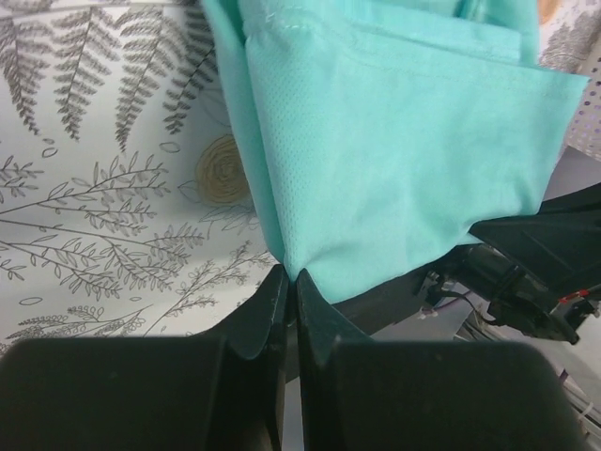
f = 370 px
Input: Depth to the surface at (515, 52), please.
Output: ~24.2 centimetres
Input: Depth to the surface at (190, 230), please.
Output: ~19.4 centimetres
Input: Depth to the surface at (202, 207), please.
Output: ~19.1 centimetres
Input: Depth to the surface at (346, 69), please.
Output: ~15.9 centimetres
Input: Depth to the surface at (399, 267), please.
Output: ~21.0 centimetres
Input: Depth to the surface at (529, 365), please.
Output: ~3.1 centimetres
